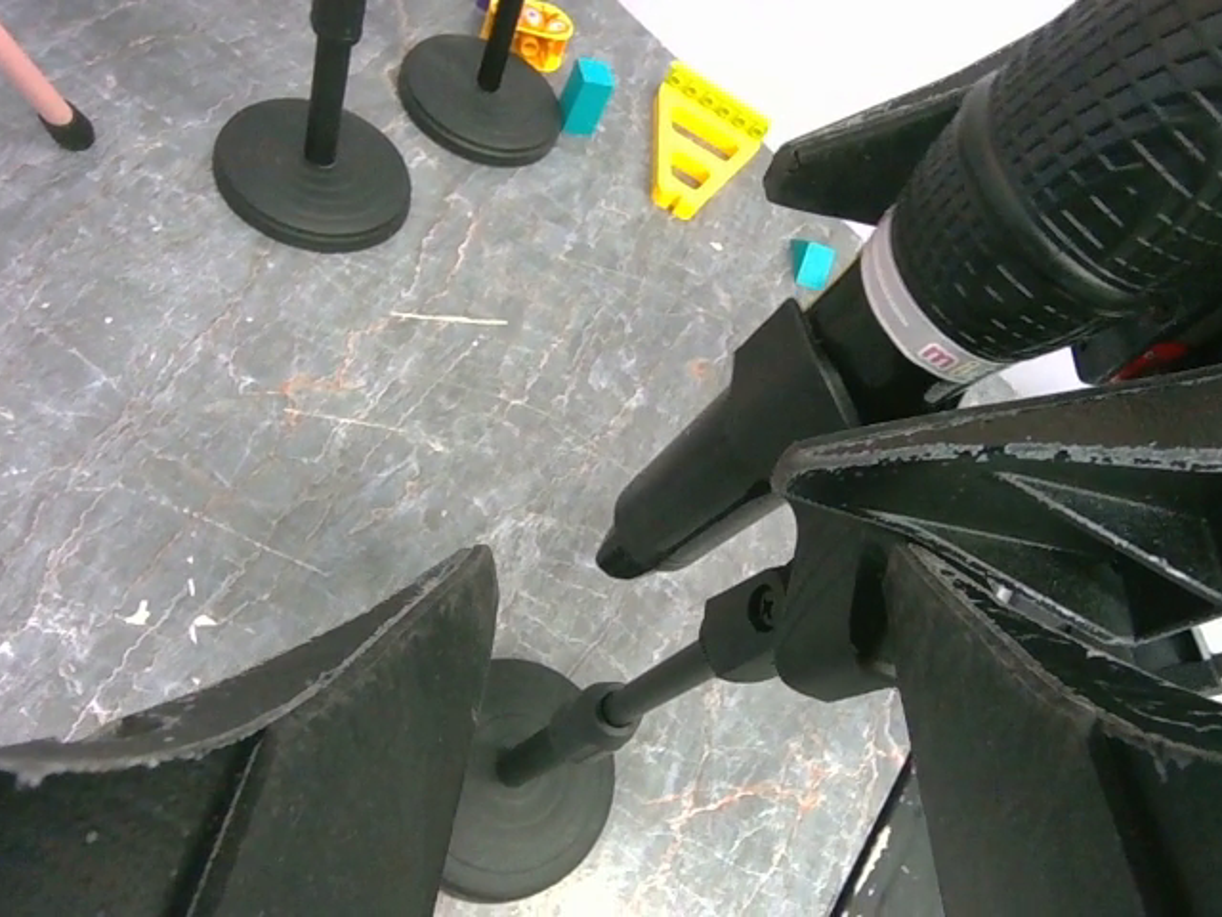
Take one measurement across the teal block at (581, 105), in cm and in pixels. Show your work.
Actual size ≈ 5.6 cm
Opposite edges: (569, 133), (601, 61)
Size in the image = √((601 − 569)² + (133 − 61)²) = 79 px
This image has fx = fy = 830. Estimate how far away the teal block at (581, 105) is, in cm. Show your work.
Depth = focal length × actual size ÷ size in the image = 830 × 5.6 ÷ 79 = 58.8 cm
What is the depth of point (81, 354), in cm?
39.6
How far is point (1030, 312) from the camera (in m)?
0.12
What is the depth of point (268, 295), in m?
0.45
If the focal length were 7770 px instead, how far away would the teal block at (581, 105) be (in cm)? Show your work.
Depth = focal length × actual size ÷ size in the image = 7770 × 5.6 ÷ 79 = 550.8 cm
